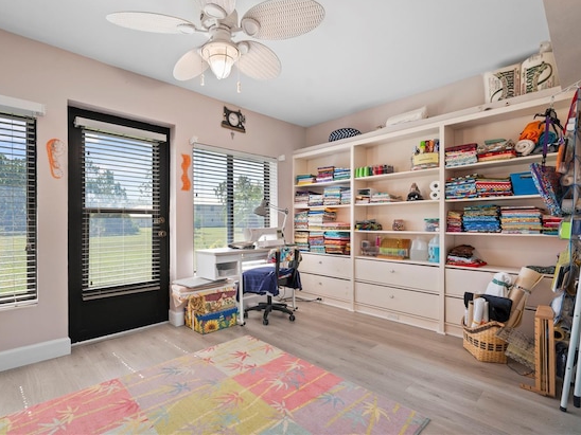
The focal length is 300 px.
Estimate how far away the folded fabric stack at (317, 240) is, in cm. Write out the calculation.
Edges: (316, 231), (316, 253)
True size: about 31.2 cm
Size in pixels = 253 - 231 = 22 px
Depth = focal length * true size / size in pixels = 300 * 31.2 / 22 = 425.5 cm
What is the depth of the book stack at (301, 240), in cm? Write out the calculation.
Edges: (301, 230), (301, 250)
True size: about 29.5 cm
Size in pixels = 250 - 230 = 20 px
Depth = focal length * true size / size in pixels = 300 * 29.5 / 20 = 442.5 cm
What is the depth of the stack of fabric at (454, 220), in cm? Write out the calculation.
Edges: (454, 211), (454, 232)
True size: about 21.8 cm
Size in pixels = 232 - 211 = 21 px
Depth = focal length * true size / size in pixels = 300 * 21.8 / 21 = 311.4 cm
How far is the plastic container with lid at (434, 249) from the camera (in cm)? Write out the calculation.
Edges: (435, 236), (435, 263)
True size: about 29.8 cm
Size in pixels = 263 - 236 = 27 px
Depth = focal length * true size / size in pixels = 300 * 29.8 / 27 = 331.1 cm
